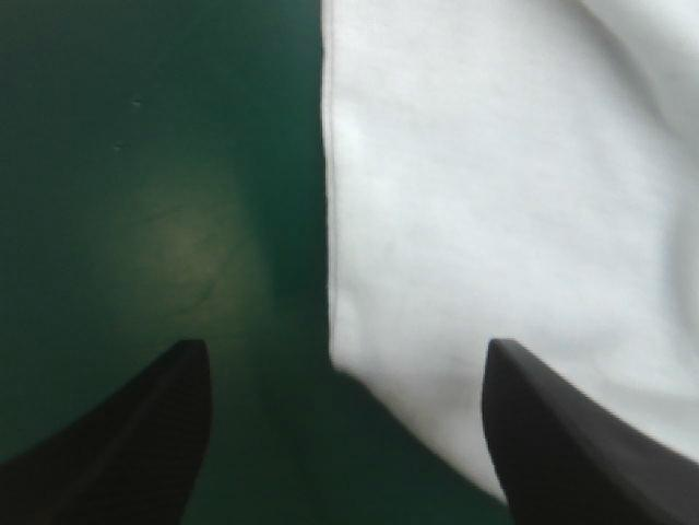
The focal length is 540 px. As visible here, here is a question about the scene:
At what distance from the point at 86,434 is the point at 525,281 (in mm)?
102

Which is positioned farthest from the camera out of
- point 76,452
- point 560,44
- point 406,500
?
point 406,500

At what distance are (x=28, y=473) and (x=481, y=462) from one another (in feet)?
0.361

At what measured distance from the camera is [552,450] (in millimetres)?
85

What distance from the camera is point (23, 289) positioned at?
153 mm

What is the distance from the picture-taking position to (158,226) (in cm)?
14.6

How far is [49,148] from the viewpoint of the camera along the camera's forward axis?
0.144 meters

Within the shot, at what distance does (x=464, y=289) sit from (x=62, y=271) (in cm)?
11.0

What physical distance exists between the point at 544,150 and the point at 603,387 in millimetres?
64

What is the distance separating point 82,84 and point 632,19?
0.133m

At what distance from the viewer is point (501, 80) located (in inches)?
5.06

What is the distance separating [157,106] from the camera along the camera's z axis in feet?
0.455

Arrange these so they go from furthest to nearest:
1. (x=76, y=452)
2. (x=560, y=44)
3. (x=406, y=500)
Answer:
1. (x=406, y=500)
2. (x=560, y=44)
3. (x=76, y=452)

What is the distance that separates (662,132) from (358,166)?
71 millimetres

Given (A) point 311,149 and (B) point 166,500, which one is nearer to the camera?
(B) point 166,500

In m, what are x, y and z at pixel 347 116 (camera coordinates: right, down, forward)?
(0.001, -0.029, 0.131)

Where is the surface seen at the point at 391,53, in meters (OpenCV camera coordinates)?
(0.011, -0.044, 0.129)

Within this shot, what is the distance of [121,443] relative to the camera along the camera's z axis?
7.7 centimetres

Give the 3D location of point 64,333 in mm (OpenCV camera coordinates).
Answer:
(-80, 28, 156)

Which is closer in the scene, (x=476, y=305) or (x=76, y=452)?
(x=76, y=452)

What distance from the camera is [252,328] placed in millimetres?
151

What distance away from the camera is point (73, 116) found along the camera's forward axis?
14.2cm

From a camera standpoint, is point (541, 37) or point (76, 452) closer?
point (76, 452)
